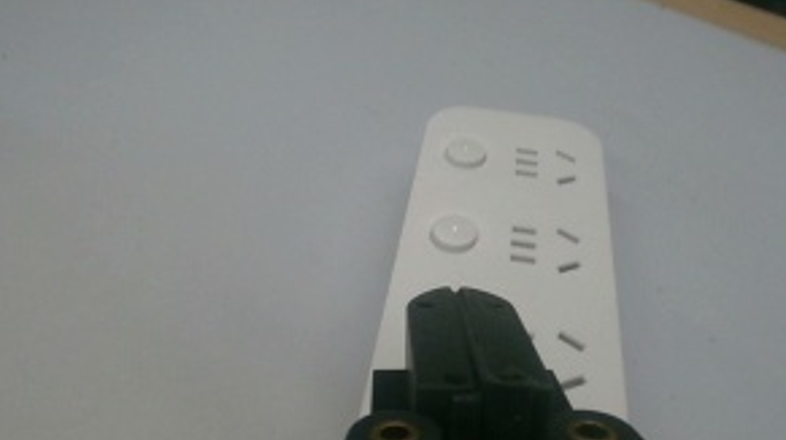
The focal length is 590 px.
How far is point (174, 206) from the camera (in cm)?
23.8
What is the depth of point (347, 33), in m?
0.337
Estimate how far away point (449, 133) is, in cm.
23.0
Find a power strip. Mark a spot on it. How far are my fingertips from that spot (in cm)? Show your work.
Where the fingertips would meet: pixel (437, 333), depth ≈ 11.2 cm
Power strip: pixel (503, 236), depth ≈ 19.5 cm
Forward = object depth - fingertip depth = 19.5 - 11.2 = 8.3 cm
Right of the fingertips ≈ 2.9 cm
Down from the fingertips ≈ -2.7 cm
Straight-line distance = √(forward² + right² + down²) = √(8.3² + 2.9² + (-2.7)²) = 9.2 cm
